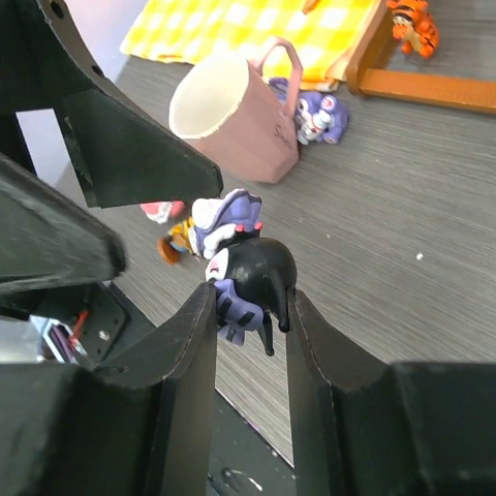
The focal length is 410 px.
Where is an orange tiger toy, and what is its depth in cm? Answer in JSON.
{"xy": [415, 28], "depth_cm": 31.1}
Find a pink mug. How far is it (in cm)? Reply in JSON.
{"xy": [224, 111], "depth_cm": 31.7}
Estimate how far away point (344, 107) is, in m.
0.36
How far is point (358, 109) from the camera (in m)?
0.38
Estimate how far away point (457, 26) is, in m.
0.34
